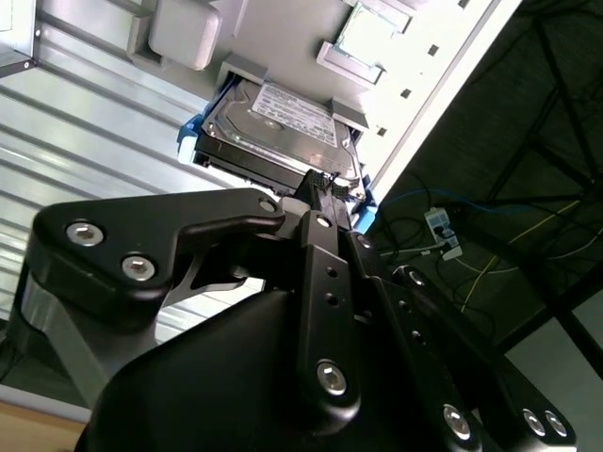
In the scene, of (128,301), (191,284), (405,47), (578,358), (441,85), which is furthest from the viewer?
(578,358)

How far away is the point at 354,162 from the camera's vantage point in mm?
243

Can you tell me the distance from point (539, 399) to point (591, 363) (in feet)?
3.91

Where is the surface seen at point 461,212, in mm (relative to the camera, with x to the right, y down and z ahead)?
(574, -43, 1322)

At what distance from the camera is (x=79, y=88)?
0.34 metres

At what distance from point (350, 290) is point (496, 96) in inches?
48.42

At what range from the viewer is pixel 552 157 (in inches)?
41.33

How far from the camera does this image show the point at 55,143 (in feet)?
1.20

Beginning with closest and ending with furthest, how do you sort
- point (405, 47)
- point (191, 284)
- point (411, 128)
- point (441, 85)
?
1. point (191, 284)
2. point (405, 47)
3. point (441, 85)
4. point (411, 128)

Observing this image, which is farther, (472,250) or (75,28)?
(472,250)

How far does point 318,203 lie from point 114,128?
294mm

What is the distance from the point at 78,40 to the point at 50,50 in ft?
0.09

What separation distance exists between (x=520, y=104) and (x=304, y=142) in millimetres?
1147

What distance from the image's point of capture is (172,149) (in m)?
0.37

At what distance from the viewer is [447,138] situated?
3.882 ft

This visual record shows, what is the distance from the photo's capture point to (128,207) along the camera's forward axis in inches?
3.30

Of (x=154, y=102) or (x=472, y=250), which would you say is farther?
(x=472, y=250)

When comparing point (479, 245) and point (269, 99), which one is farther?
point (479, 245)

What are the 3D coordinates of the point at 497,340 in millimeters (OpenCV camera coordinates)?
(906, 534, 1698)

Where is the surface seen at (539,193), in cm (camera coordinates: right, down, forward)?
(82.2, -10.6, 126.7)

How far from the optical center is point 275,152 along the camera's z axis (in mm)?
205

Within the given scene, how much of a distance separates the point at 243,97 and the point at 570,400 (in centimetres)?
168.0

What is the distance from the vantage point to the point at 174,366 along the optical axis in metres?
0.06
